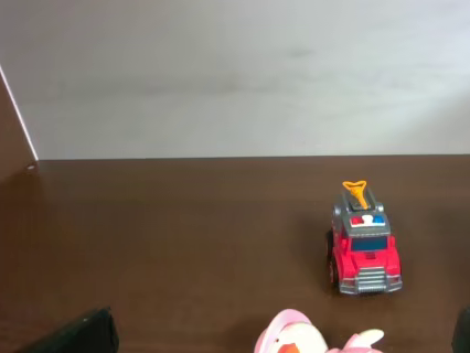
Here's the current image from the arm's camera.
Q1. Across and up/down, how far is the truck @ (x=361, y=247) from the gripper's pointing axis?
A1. You'd move 6.7 centimetres right and 11.2 centimetres down.

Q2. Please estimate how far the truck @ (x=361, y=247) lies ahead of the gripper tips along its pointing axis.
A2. Something like 20.5 centimetres.

